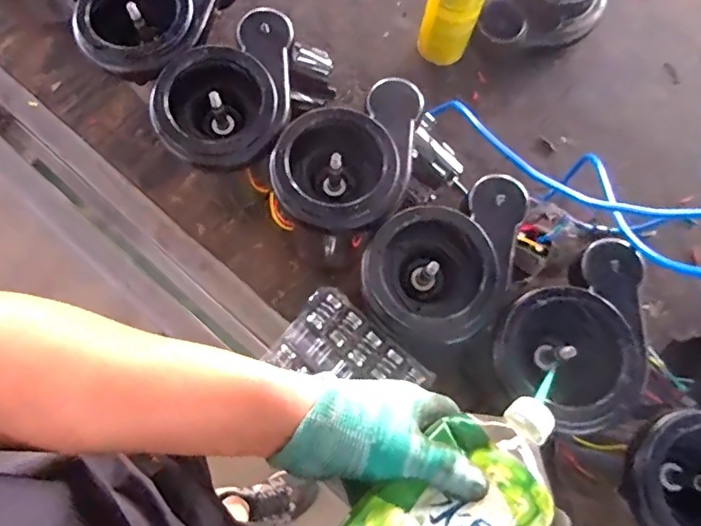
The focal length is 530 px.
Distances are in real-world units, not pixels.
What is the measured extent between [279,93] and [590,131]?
429 millimetres

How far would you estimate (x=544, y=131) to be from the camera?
0.69 m

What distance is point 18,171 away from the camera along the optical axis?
61.08 inches

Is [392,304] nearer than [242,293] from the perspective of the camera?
Yes

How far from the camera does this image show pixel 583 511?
61.1cm

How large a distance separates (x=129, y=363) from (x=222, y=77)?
1.003 feet

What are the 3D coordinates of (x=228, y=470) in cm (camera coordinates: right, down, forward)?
(-28.9, 48.8, 124.7)

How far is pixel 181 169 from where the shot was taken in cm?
66.2

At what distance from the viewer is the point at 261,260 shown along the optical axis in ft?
2.06

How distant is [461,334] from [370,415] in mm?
135

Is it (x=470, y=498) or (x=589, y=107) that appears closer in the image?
(x=470, y=498)

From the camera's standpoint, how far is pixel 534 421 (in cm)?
39.4

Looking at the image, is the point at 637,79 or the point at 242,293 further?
the point at 637,79

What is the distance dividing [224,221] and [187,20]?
0.796 ft

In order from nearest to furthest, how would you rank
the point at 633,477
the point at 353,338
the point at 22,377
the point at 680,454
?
the point at 22,377 < the point at 633,477 < the point at 680,454 < the point at 353,338

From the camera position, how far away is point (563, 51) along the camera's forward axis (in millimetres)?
717

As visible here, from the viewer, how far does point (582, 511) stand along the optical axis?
611 mm

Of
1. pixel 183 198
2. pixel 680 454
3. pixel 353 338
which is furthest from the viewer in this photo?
pixel 183 198

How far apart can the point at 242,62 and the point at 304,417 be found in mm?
346

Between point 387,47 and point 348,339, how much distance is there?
40.2 centimetres

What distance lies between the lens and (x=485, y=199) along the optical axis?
1.514ft

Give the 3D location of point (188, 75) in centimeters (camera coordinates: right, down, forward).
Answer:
(-15.2, -17.7, 49.0)

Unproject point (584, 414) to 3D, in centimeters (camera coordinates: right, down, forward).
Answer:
(18.4, 11.9, 42.1)
